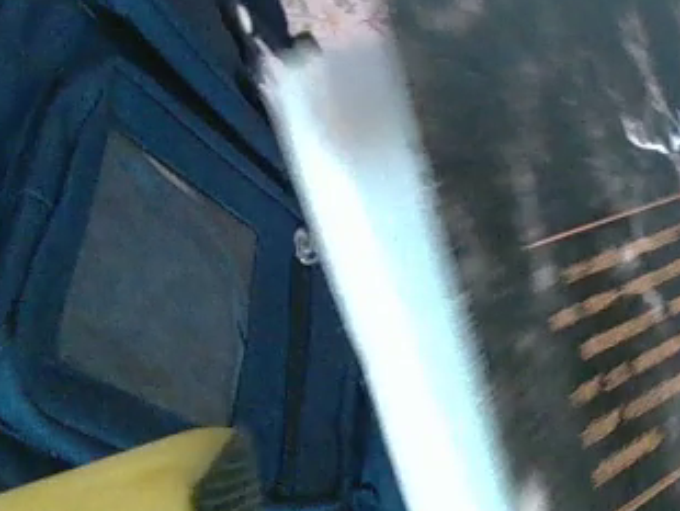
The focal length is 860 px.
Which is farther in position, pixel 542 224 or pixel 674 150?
pixel 674 150

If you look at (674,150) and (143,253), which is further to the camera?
(143,253)

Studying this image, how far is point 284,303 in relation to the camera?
0.33m

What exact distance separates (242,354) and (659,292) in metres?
0.17

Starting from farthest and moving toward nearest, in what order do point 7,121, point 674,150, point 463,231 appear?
point 7,121
point 674,150
point 463,231

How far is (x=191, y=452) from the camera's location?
0.09 m

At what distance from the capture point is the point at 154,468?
86 millimetres

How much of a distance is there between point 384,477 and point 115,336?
0.510 ft

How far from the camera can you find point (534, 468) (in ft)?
0.48

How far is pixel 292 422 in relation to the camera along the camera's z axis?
32.2 centimetres

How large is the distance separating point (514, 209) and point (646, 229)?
38mm

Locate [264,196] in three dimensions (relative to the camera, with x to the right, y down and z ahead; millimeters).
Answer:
(-28, -24, 339)

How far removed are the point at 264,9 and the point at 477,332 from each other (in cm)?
38.9

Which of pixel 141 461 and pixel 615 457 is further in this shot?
pixel 615 457

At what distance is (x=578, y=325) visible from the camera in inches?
6.14

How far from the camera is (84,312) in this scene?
0.25 m

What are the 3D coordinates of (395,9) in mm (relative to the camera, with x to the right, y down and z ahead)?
(10, -43, 145)

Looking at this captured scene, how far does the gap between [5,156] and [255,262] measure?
0.342 feet

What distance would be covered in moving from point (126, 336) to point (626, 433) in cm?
15.3

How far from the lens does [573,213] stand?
0.16 m

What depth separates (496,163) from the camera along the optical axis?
151 millimetres

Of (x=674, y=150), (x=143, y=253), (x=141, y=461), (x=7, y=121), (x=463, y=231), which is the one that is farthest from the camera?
(x=143, y=253)

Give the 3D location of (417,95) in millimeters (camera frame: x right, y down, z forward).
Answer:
(13, -27, 145)
